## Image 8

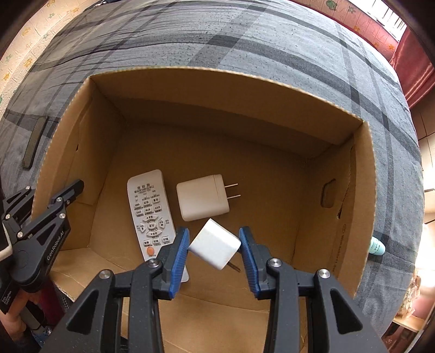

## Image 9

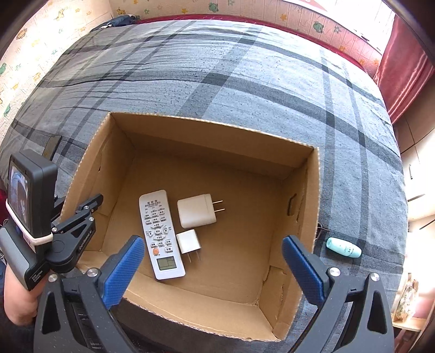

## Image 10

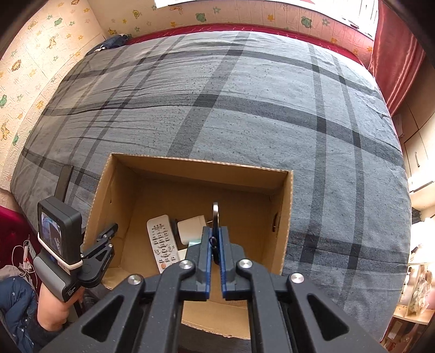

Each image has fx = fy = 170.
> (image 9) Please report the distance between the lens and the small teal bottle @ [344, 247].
about 21.4 centimeters
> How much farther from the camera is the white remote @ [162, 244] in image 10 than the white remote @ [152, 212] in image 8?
10.1 centimeters
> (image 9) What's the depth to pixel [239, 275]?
about 22.8 centimeters
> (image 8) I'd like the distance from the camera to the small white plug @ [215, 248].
about 10.6 centimeters
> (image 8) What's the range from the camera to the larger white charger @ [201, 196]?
about 17.3 centimeters
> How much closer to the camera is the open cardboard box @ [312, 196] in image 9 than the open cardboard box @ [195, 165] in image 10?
7.1 centimeters
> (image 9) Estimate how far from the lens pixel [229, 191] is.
about 26.9 centimeters
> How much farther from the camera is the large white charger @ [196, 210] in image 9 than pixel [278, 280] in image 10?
16.7 centimeters
